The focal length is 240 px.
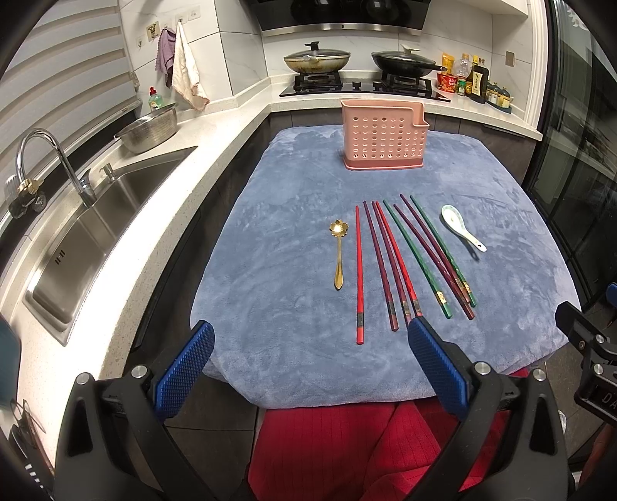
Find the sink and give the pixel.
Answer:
(89, 235)

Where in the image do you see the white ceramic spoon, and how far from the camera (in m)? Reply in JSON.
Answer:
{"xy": [461, 227], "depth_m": 0.339}

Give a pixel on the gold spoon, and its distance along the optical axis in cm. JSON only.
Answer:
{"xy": [338, 254], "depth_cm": 34.5}

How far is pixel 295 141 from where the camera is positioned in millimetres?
618

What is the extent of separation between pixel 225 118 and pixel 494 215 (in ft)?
2.812

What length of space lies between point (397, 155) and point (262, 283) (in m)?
0.384

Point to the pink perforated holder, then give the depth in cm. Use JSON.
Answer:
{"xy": [384, 135], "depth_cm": 42.3}

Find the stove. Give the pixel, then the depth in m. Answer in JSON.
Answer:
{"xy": [359, 83], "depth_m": 0.812}

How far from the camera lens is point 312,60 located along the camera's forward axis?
0.781 m

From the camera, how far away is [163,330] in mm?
312

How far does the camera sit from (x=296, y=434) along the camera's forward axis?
20.5 cm

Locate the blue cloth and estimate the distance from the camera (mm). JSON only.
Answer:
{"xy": [270, 308], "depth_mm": 301}

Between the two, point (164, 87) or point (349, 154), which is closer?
point (349, 154)

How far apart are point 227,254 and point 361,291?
0.714 feet

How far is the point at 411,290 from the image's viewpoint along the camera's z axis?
290 millimetres

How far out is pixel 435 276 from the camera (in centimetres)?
30.1

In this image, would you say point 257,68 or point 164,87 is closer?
point 164,87

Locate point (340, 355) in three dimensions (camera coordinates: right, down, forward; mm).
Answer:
(36, 121, 250)

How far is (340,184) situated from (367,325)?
288mm

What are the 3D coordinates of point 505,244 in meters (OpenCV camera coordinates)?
(0.348, -0.009, 0.315)

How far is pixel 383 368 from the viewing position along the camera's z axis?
0.233 m

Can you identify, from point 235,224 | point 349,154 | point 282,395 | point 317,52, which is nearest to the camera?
point 282,395

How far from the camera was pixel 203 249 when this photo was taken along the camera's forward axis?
18.13 inches
